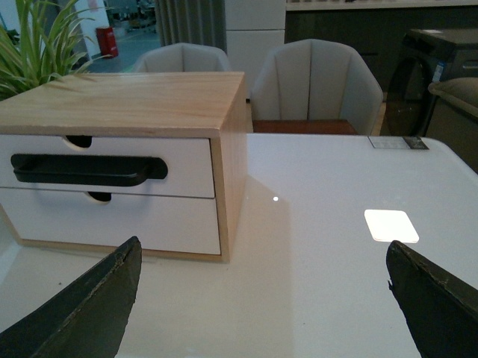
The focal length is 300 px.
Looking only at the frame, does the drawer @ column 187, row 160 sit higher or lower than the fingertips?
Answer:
higher
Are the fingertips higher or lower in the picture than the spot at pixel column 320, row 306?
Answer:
higher
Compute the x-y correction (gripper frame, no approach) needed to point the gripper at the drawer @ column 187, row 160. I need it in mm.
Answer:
left 68mm / down 81mm
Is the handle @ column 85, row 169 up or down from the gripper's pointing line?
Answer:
down
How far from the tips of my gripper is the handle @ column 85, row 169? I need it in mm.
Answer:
about 309mm
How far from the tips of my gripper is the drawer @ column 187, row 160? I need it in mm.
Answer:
about 257mm
